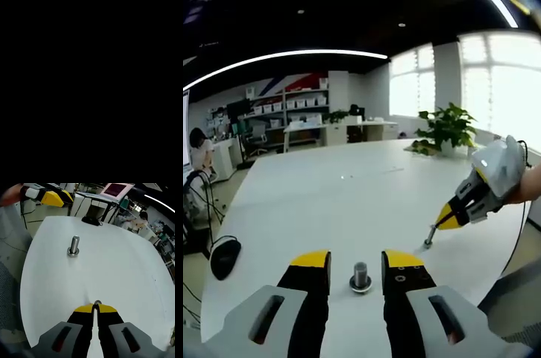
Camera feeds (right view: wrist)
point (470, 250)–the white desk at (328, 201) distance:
406 mm
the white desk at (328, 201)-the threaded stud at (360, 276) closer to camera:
The threaded stud
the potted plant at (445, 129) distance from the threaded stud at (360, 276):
888 mm
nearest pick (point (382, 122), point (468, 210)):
Point (468, 210)
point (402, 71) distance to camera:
3384 mm
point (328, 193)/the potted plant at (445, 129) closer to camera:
Point (328, 193)
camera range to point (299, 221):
374 mm
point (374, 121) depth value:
3449 mm
